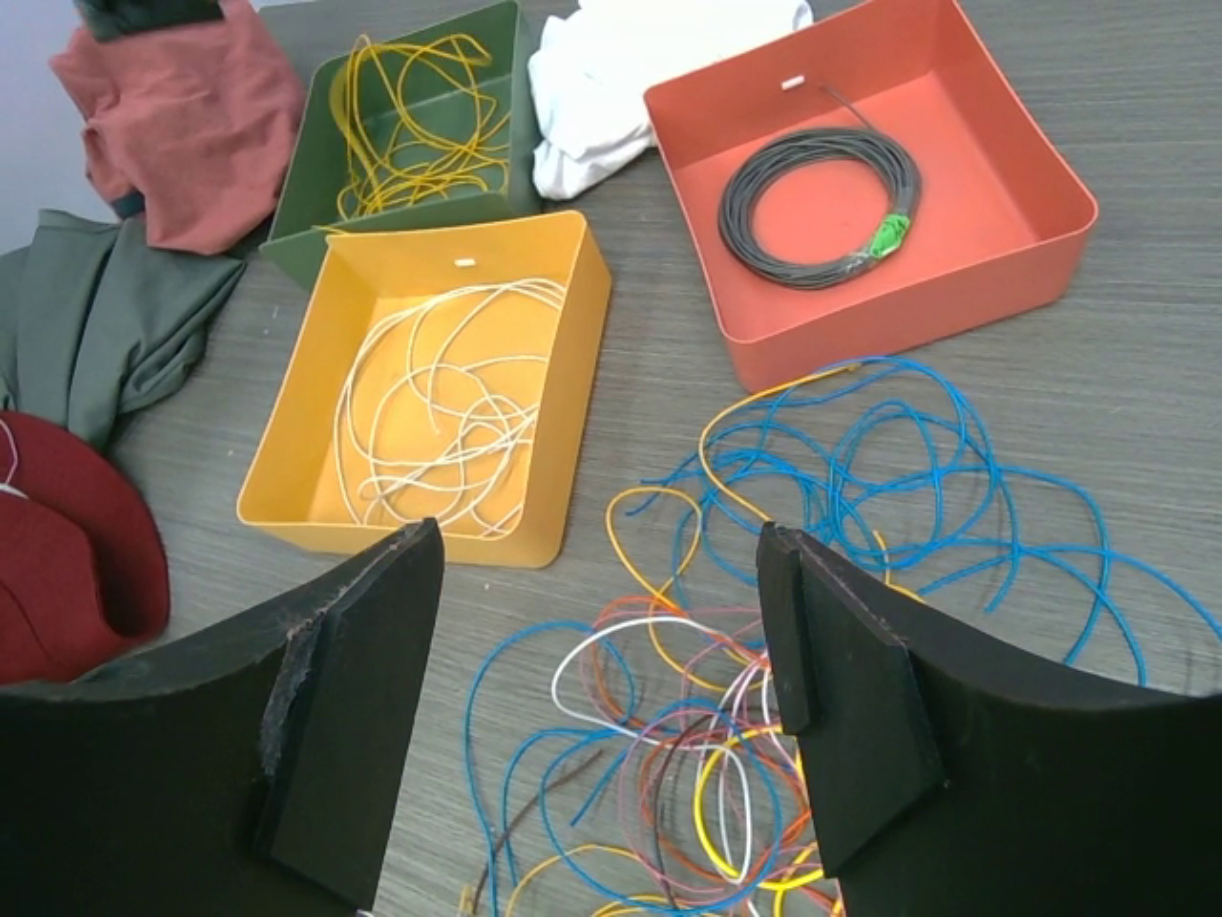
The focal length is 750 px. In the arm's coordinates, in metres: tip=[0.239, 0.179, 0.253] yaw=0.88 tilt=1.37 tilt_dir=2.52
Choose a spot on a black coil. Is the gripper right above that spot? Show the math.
Black coil: pixel (821, 191)
Spot straight below the gripper: (763, 717)
Error right in the image ~ 0.063 m
Error up in the image ~ 0.309 m
Image right, in the arm's axes = (cos(yaw), sin(yaw)) = (cos(0.88), sin(0.88)) = (0.637, 0.771)
Image up, in the arm's axes = (-sin(yaw), cos(yaw)) = (-0.771, 0.637)
Move = error right * image right + error up * image up = 0.063 * (0.637, 0.771) + 0.309 * (-0.771, 0.637) = (-0.198, 0.245) m
Target = tip + move = (0.239, 0.179) + (-0.198, 0.245) = (0.041, 0.424) m
Length of the move = sqrt((-0.198)**2 + 0.245**2) = 0.315 m
Lined up (within 0.02 m)? 0.315 >= 0.02, so no
